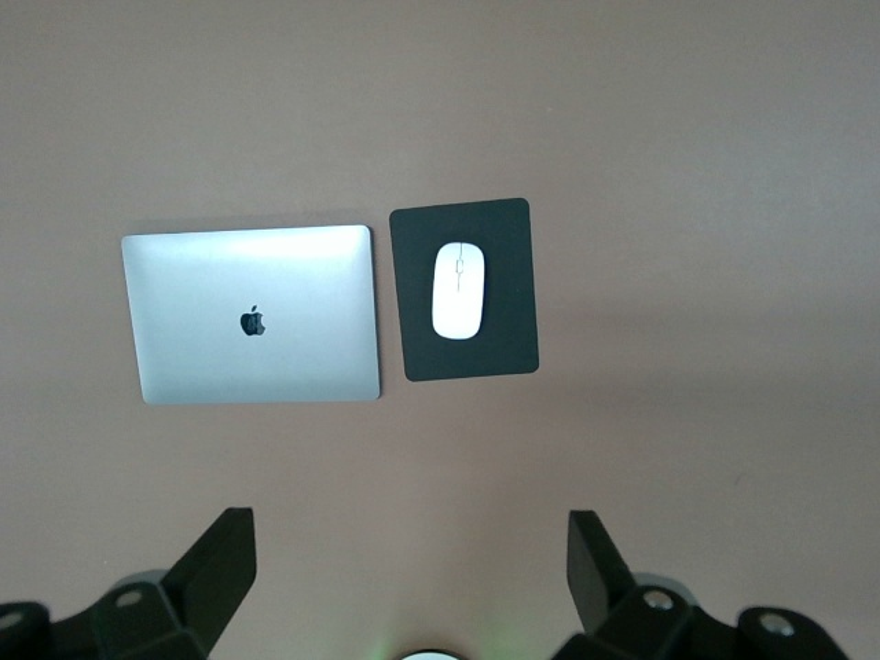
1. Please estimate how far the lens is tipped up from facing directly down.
Around 10 deg.
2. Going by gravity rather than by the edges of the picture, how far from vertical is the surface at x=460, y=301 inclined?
Around 89 deg.
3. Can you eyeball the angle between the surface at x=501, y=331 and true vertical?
Around 90 deg.
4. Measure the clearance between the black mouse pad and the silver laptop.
Around 2.4 centimetres.
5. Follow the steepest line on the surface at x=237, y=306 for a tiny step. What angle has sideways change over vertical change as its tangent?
Around 90 deg.
